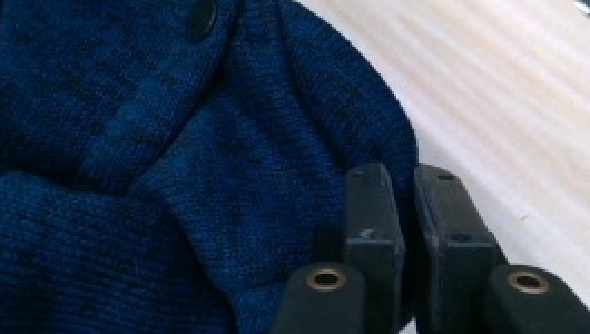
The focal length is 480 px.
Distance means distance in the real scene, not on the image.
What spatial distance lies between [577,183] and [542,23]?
0.264ft

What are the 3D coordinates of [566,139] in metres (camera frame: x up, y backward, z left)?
(0.012, -0.189, -0.113)

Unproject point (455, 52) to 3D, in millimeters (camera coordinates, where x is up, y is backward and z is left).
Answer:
(51, -209, -72)

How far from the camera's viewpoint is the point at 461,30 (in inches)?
8.42

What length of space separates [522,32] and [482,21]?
1.9cm

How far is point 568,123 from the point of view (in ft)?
0.630

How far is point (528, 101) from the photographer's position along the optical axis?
0.197 metres

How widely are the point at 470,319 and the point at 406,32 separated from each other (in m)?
0.166

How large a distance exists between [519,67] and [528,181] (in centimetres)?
5.5

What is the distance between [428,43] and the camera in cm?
21.2

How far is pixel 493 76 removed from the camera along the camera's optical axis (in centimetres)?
20.3

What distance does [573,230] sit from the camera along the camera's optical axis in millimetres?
174

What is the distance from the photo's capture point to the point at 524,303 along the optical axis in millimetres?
61

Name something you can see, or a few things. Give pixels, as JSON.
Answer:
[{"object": "knit", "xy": [101, 156]}]

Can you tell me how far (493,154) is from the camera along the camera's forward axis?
18.8 cm
